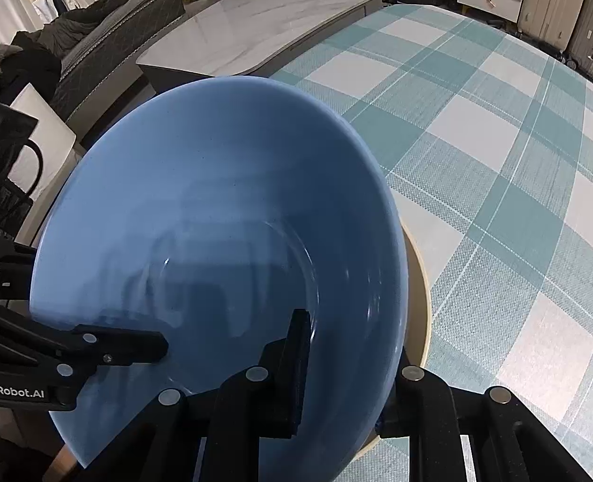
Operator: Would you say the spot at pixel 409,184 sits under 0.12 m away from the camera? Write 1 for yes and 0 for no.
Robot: 0
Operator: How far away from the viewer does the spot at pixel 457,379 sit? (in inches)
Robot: ~5.8 in
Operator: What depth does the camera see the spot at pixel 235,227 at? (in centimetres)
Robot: ~16.7 cm
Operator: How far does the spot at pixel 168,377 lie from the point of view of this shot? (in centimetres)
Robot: ~15.4 cm
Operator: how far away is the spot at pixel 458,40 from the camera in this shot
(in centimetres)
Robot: ~28.0 cm
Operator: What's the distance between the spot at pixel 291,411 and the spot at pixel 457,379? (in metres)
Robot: ~0.136 m
